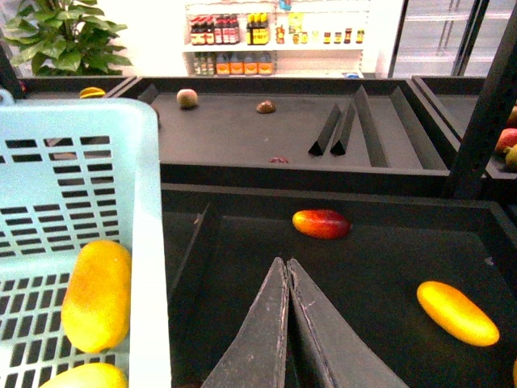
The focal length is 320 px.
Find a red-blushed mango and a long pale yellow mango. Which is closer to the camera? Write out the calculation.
Red-blushed mango: pixel (321, 222), depth ~ 69.1 cm
Long pale yellow mango: pixel (458, 312), depth ~ 50.3 cm
Comparison: 50.3 < 69.1
Closer to the camera: long pale yellow mango
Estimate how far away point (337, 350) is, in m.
0.064
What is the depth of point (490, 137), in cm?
62.5
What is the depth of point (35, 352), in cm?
31.7
